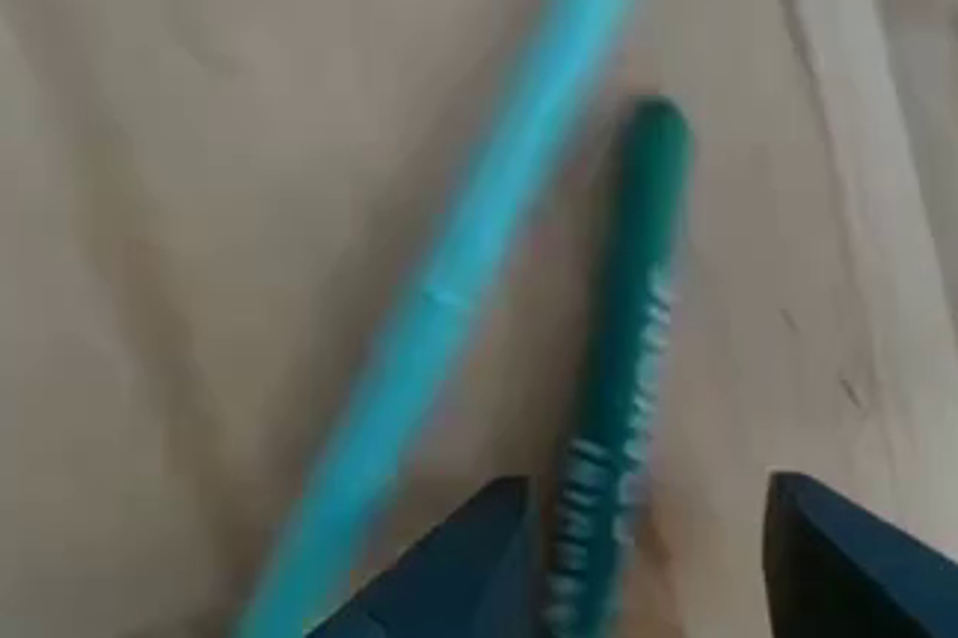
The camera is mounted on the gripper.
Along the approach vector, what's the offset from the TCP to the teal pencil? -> Roughly 0.009 metres.
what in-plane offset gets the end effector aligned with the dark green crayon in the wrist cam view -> 0.005 metres left, 0.011 metres up.
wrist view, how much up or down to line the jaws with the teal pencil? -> 0.027 metres up.
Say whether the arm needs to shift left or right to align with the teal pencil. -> Left.
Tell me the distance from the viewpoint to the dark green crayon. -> Roughly 0.110 metres.
